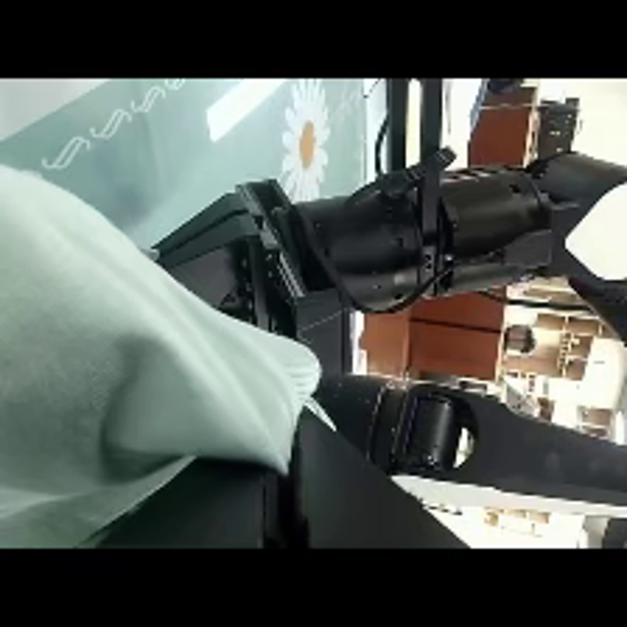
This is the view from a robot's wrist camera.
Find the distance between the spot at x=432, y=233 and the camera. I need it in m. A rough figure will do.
0.32 m
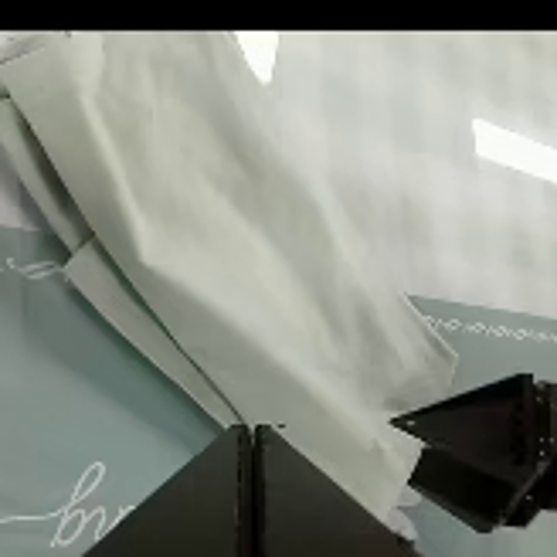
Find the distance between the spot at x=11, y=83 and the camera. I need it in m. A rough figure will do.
0.39 m
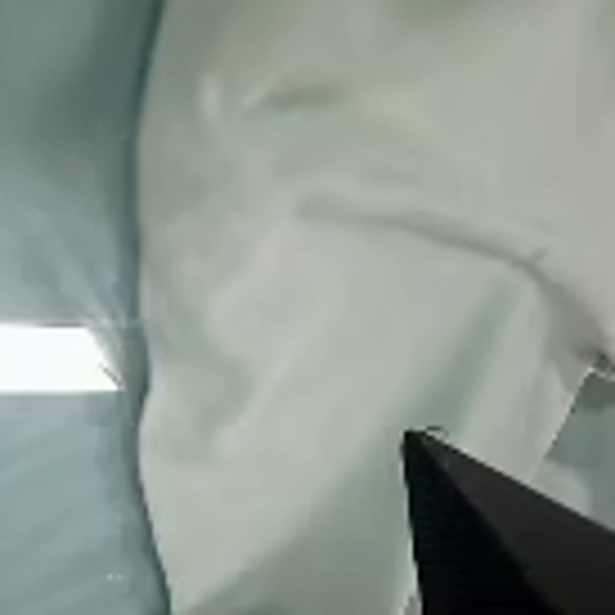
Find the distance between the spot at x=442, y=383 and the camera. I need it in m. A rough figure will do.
0.35 m
